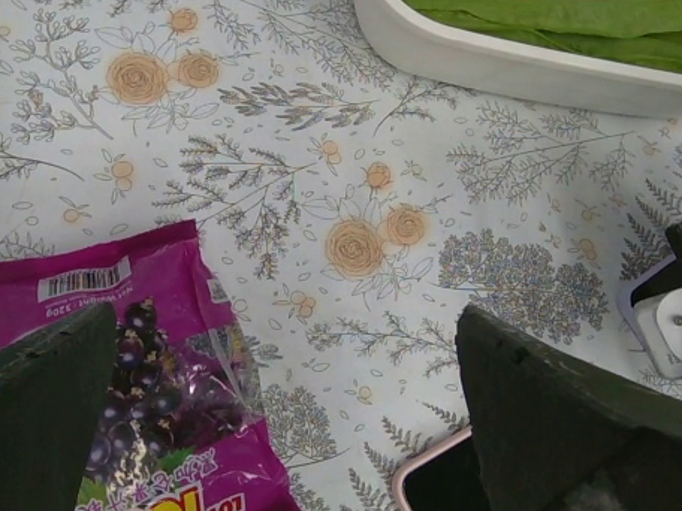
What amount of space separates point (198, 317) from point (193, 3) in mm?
243

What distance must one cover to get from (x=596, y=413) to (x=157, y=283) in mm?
223

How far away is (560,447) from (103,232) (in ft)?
1.014

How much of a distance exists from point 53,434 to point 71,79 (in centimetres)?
31.6

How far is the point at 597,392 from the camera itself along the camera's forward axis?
0.307 ft

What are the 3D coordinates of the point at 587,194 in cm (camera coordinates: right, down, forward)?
(18.4, -4.6, 45.4)

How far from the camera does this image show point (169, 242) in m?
0.298

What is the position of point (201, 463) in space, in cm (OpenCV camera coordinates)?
(-6.3, 9.4, 26.0)

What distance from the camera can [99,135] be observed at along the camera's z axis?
1.170 feet

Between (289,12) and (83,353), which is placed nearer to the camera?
(83,353)

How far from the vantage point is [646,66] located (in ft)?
1.348

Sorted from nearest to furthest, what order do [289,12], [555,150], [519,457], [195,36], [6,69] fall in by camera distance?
1. [519,457]
2. [6,69]
3. [195,36]
4. [289,12]
5. [555,150]

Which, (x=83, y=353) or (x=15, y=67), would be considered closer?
(x=83, y=353)

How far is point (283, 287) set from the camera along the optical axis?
36.8cm

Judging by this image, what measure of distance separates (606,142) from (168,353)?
14.94 inches

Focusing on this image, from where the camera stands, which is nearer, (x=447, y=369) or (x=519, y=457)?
(x=519, y=457)

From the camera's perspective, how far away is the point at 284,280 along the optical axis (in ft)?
1.213

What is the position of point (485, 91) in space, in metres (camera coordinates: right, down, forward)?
(0.109, -0.125, 0.451)

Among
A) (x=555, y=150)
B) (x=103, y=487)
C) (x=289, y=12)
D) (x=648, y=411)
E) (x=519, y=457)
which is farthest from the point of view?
(x=555, y=150)

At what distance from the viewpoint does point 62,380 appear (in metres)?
0.110

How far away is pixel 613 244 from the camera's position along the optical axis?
1.479 feet

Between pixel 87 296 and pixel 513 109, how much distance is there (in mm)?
339

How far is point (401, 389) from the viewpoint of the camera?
1.231 feet
